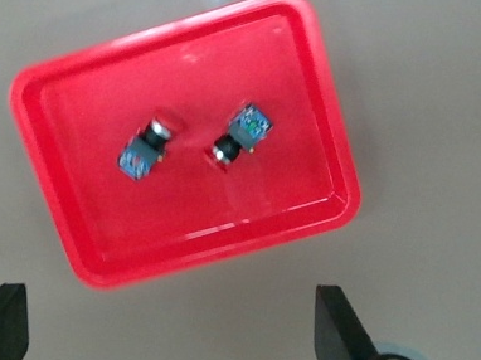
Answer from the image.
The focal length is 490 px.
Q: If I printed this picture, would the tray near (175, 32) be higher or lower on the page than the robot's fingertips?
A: higher
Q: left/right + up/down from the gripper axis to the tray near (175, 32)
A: 0.020 meters left and 0.114 meters up
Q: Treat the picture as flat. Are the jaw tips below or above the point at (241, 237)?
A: below
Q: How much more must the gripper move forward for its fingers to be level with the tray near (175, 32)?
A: 0.354 meters
